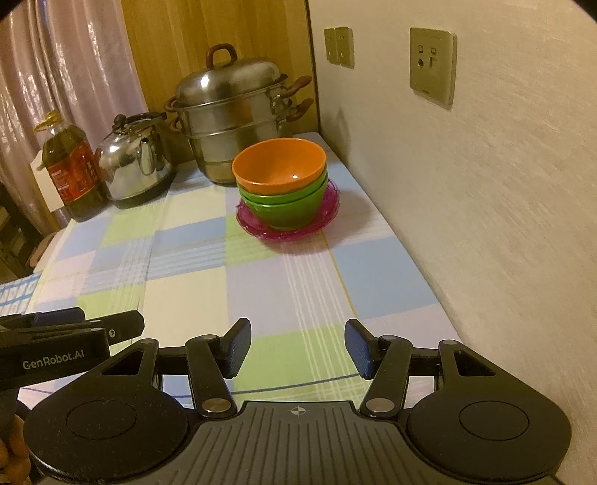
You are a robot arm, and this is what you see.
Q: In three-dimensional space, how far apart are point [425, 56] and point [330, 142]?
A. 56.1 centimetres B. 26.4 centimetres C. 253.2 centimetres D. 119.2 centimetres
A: A
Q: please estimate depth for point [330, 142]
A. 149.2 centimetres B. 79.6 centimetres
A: B
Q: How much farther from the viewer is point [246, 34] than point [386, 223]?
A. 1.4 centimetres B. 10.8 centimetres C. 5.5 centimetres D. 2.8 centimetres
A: B
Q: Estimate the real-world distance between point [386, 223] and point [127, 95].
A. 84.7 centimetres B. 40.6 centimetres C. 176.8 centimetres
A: C
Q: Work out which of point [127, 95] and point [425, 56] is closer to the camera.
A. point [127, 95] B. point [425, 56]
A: B
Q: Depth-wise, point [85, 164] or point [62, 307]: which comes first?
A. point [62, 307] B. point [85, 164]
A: A
